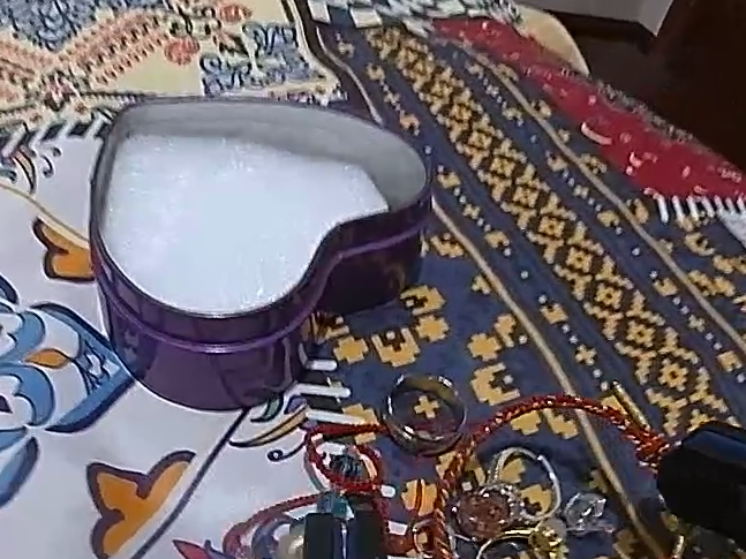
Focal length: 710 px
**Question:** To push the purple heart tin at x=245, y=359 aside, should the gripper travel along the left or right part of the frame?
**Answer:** Left

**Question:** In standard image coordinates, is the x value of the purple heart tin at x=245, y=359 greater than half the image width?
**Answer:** No

